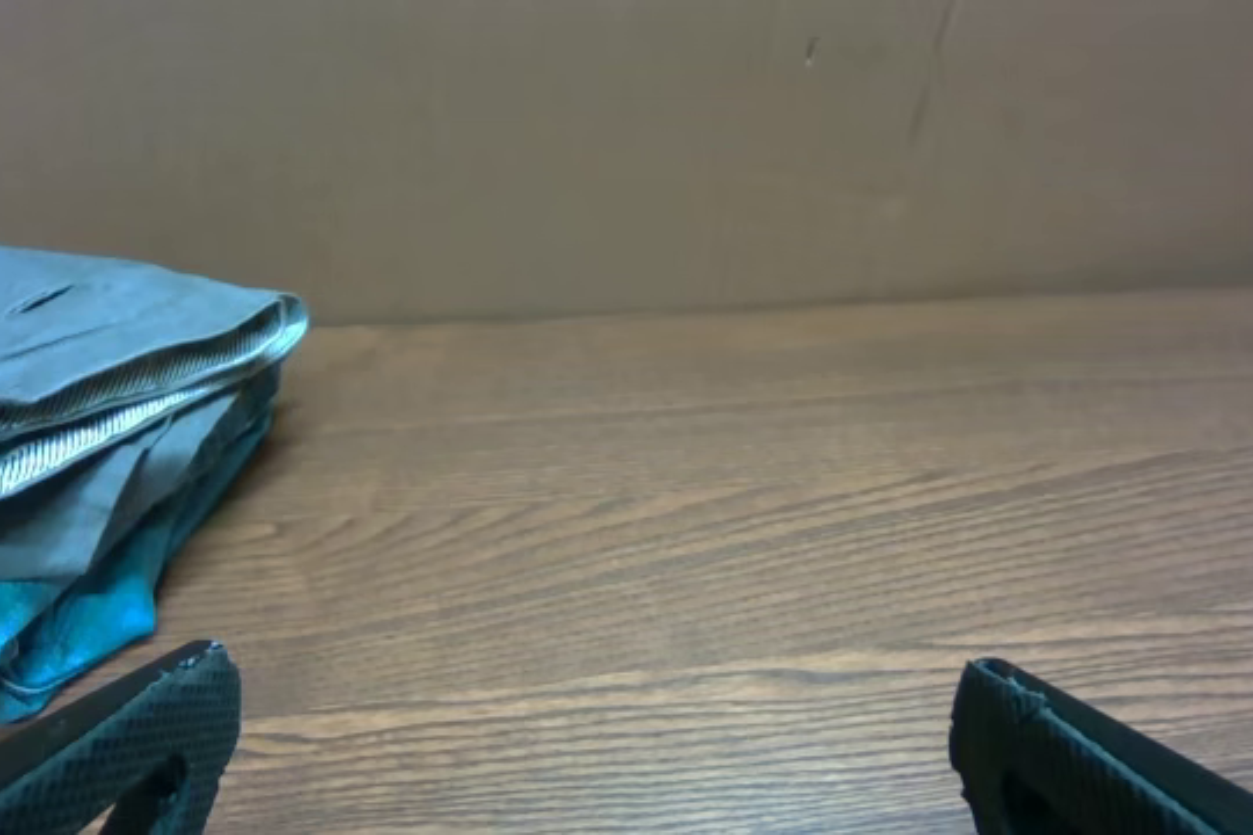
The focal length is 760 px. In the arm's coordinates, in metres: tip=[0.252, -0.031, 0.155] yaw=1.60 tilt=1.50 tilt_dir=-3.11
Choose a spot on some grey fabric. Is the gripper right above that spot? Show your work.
Grey fabric: at (33, 351)
Spot straight below the gripper: below the image
Error right in the image: about -0.223 m
Error up in the image: about 0.202 m
Image right, in the arm's axes = (cos(yaw), sin(yaw)) = (cos(1.60), sin(1.60)) = (-0.029, 1.000)
Image up, in the arm's axes = (-sin(yaw), cos(yaw)) = (-1.000, -0.029)
Move = error right * image right + error up * image up = -0.223 * (-0.029, 1.000) + 0.202 * (-1.000, -0.029) = (-0.196, -0.229) m
New position = tip + move = (0.252, -0.031) + (-0.196, -0.229) = (0.056, -0.260) m
Distance to move = sqrt((-0.196)^2 + (-0.229)^2) = 0.301 m
Lined up (within 0.02 m)? 0.301 >= 0.02, so no
